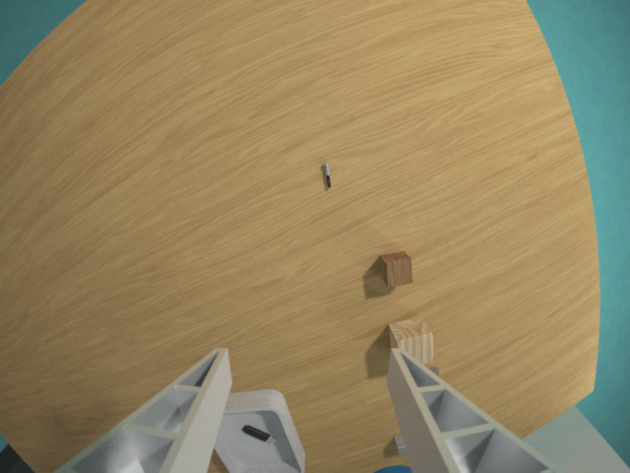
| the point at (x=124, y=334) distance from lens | 36.9 cm |
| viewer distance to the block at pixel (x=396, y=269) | 32.1 cm |
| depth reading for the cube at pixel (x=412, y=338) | 32.6 cm |
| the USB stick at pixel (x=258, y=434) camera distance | 39.8 cm |
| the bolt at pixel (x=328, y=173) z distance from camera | 32.0 cm |
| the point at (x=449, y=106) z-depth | 30.8 cm |
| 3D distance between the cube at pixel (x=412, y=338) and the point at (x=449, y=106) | 25.4 cm |
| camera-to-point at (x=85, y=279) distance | 35.0 cm |
